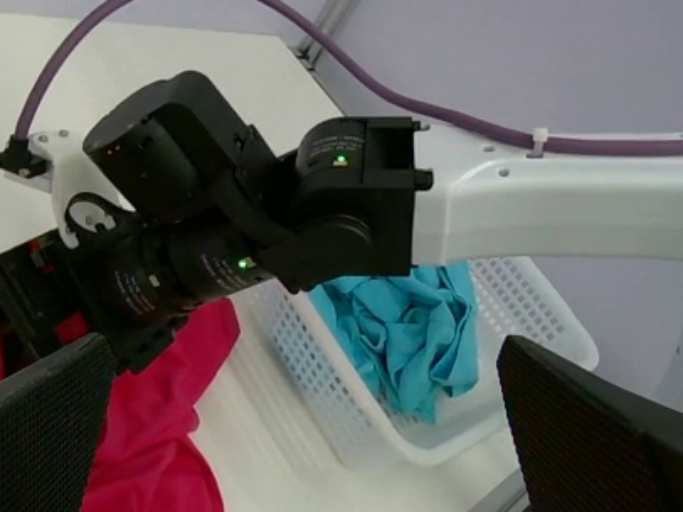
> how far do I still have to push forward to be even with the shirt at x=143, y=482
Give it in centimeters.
8.7 centimeters.
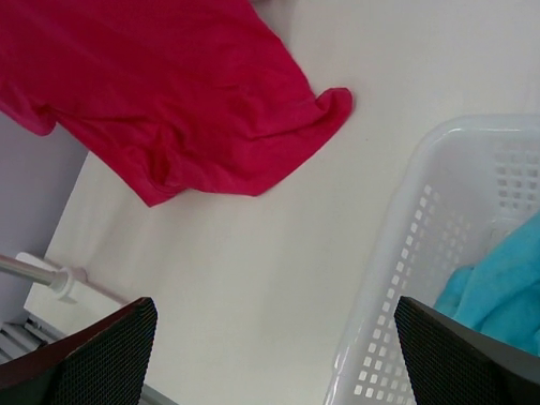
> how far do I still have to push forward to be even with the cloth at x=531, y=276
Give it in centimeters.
9.2 centimeters.
